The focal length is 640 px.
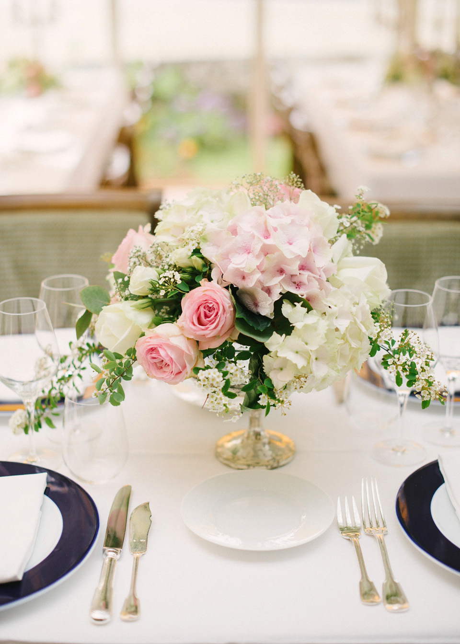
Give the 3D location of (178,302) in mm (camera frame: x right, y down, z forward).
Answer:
(-75, -29, 914)

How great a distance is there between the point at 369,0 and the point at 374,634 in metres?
6.62

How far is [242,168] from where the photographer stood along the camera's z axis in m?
6.19

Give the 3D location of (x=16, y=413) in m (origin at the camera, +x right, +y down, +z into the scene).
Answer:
(-0.34, 0.15, 1.02)

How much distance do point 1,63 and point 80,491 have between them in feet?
19.4

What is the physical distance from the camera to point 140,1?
609cm

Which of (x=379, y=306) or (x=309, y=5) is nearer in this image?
(x=379, y=306)

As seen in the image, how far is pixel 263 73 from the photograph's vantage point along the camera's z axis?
5645 mm

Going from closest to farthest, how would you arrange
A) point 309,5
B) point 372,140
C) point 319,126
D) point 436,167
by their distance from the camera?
point 436,167 → point 372,140 → point 319,126 → point 309,5

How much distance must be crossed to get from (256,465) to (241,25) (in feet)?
19.5

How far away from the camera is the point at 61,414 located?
1.16 m

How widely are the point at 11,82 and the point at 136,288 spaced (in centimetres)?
466

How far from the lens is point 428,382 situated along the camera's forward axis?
90cm

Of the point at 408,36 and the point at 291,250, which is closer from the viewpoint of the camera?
the point at 291,250

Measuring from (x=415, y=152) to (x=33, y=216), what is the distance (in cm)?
187

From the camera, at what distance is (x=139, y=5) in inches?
240

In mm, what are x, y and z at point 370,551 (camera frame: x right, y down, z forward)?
(184, 301, 833)

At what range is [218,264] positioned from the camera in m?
0.86

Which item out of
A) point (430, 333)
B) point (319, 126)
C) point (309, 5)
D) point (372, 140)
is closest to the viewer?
point (430, 333)

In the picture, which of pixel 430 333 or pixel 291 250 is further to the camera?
pixel 430 333

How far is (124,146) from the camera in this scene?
4.55 meters

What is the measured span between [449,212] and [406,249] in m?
0.18

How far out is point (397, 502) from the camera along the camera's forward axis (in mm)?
886
